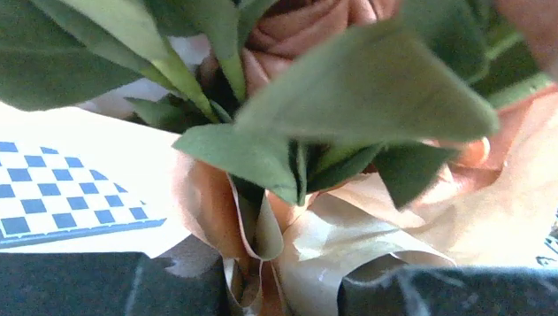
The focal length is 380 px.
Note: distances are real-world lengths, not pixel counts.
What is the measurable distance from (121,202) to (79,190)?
0.078 meters

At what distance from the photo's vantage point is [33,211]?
590 mm

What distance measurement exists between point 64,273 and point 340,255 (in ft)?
0.185

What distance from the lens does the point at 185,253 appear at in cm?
8.2

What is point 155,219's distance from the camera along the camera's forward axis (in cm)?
75.2

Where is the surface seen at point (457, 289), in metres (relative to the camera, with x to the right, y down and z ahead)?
(0.015, 0.011, 0.033)

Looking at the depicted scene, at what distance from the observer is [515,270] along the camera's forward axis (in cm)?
3.4

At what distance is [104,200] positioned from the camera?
702 millimetres

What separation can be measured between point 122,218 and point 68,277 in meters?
0.720

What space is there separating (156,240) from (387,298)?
75.3 centimetres

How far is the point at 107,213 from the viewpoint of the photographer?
683mm

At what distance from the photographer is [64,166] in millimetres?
707

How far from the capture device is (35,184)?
0.634 meters

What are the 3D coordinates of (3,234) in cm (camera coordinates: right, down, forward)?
(-38.5, 10.6, 53.1)

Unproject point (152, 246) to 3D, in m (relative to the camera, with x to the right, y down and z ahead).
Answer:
(-0.236, 0.164, 0.717)

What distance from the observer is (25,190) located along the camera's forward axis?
0.610m
